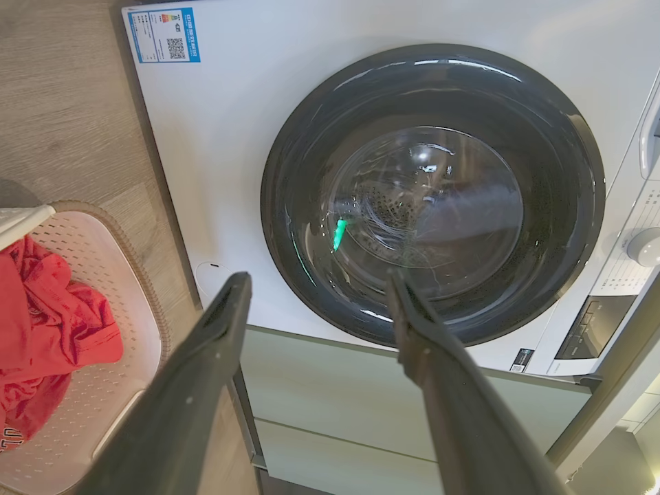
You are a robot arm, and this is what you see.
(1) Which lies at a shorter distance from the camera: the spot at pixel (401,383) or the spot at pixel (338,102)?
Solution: The spot at pixel (338,102).
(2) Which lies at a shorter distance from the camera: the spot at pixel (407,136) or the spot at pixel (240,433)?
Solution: The spot at pixel (407,136).
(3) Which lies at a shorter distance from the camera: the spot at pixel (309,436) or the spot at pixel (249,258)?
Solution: The spot at pixel (249,258).
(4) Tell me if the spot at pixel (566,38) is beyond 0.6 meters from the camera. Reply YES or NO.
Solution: NO.
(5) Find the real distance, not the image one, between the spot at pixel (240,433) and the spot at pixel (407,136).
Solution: Roughly 1.131 meters.
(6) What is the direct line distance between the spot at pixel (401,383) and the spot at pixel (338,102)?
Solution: Roughly 0.614 meters.
